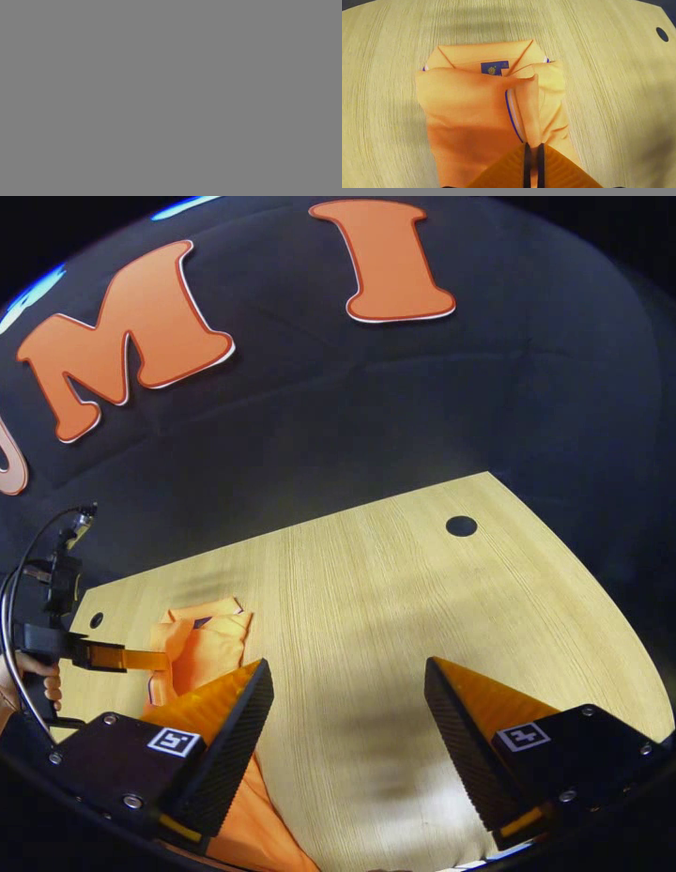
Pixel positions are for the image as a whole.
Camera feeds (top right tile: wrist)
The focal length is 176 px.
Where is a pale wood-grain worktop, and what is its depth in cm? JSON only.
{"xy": [622, 91], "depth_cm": 29.2}
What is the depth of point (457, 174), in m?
0.174
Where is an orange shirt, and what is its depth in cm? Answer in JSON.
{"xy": [478, 113], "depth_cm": 21.1}
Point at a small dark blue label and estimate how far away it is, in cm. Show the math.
Position in the image: (494, 67)
Edges: (481, 70), (509, 67)
Apparent size = √((509 − 481)² + (70 − 67)²) = 28 px
Real size ≈ 4.1 cm
Depth = focal length × real size ÷ apparent size = 176 × 4.1 ÷ 28 = 25.8 cm
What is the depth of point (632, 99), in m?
0.291
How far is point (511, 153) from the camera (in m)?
0.128
